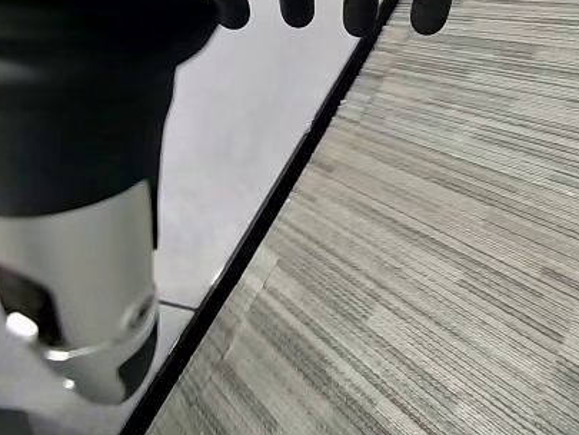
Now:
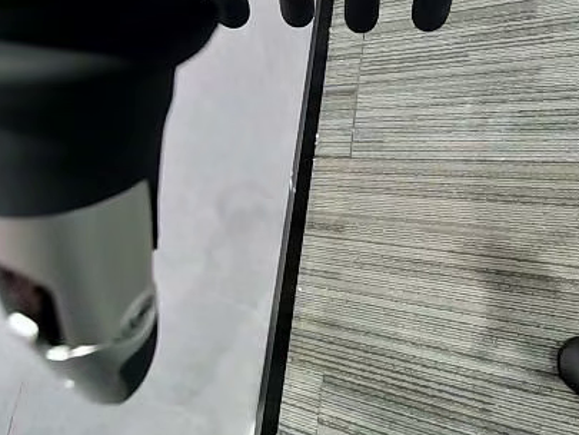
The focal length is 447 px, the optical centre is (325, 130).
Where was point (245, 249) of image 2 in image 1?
[254, 151]
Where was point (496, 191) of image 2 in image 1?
[442, 177]
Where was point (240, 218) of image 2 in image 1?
[257, 128]
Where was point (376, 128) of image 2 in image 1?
[384, 108]
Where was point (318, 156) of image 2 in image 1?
[337, 116]
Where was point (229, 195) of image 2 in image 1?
[254, 109]
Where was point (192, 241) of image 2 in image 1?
[218, 125]
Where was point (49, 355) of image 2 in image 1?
on the gripper
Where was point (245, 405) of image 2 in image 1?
[218, 253]
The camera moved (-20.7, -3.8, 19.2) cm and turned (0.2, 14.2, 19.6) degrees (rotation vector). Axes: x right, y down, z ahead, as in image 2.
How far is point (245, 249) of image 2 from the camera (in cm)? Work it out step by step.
Match in image 1: (254, 151)
Lens distortion: small
Without the rotation = (254, 151) rotated by (-0.2, -14.2, -19.6) degrees = (148, 198)
Parallax in x = 148 - 245 = -97 px
Pixels from centre = 148 - 325 = -177 px
Depth = (focal length · move right - pixels from centre · move ahead) / parallax = (447 · (-20.7) - (-177) · 19.2) / (-97) = (-9252.9 - (-3398.4)) / (-97) = -5854.5 / (-97) = 60.4 cm
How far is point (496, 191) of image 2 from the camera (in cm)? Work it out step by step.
Match in image 1: (442, 177)
Lens distortion: small
Without the rotation = (442, 177) rotated by (-0.2, -14.2, -19.6) degrees = (340, 155)
Parallax in x = 340 - 496 = -156 px
Pixels from centre = 340 - 325 = 15 px
Depth = (focal length · move right - pixels from centre · move ahead) / parallax = (447 · (-20.7) - 15 · 19.2) / (-156) = (-9252.9 - 288) / (-156) = -9540.9 / (-156) = 61.2 cm
